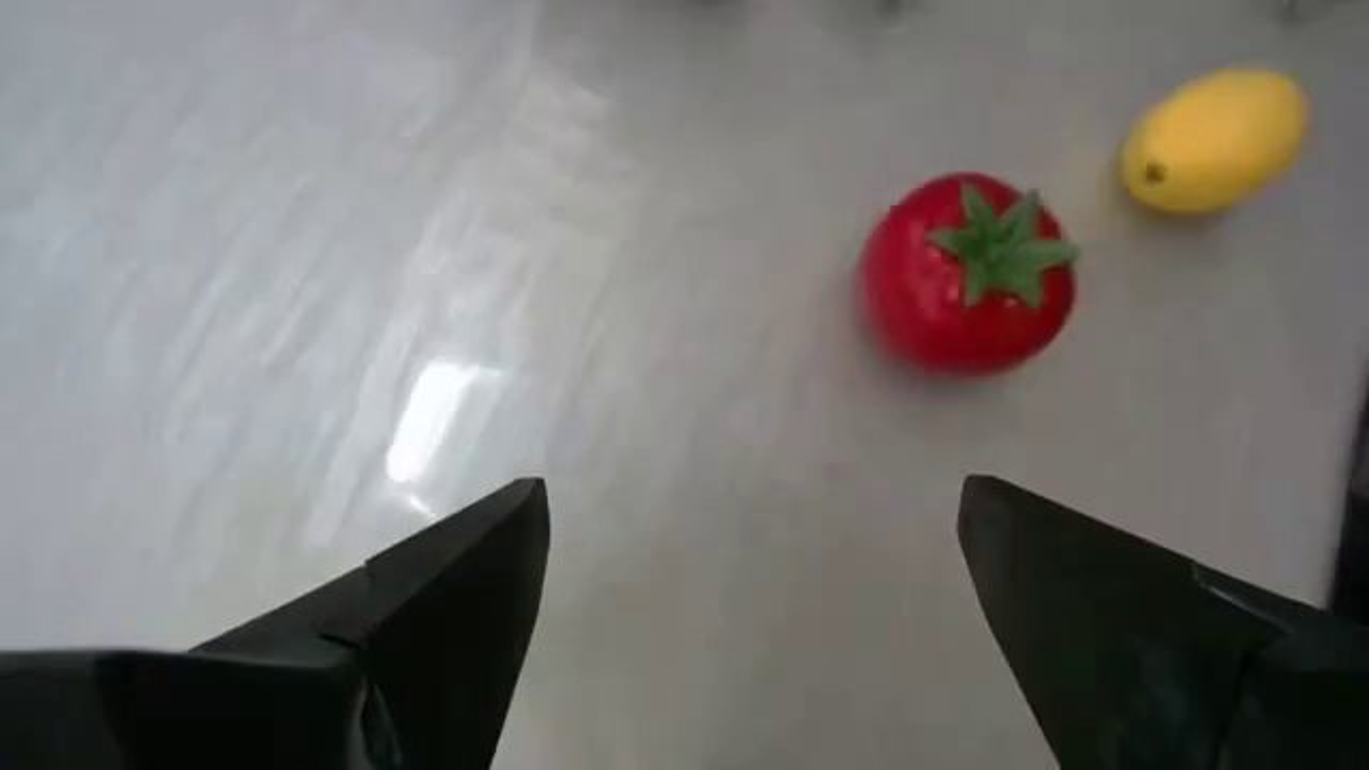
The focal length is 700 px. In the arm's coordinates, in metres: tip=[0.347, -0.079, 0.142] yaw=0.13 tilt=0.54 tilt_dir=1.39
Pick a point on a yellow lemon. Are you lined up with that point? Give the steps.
Yellow lemon: at (1213, 140)
Spot straight below the gripper: (649, 510)
Offset right in the picture ≈ 0.203 m
Offset up in the picture ≈ 0.134 m
Picture right, in the arm's axes = (cos(yaw), sin(yaw)) = (cos(0.13), sin(0.13)) = (0.992, 0.130)
Picture up, in the arm's axes = (-sin(yaw), cos(yaw)) = (-0.130, 0.992)
Move = offset right × picture right + offset up × picture up = 0.203 × (0.992, 0.130) + 0.134 × (-0.130, 0.992) = (0.184, 0.159) m
Goal = tip + move = (0.347, -0.079) + (0.184, 0.159) = (0.531, 0.080) m
Length of the move = √(0.184² + 0.159²) = 0.243 m
Lined up (within 0.02 m)? 0.243 ≥ 0.02, so no
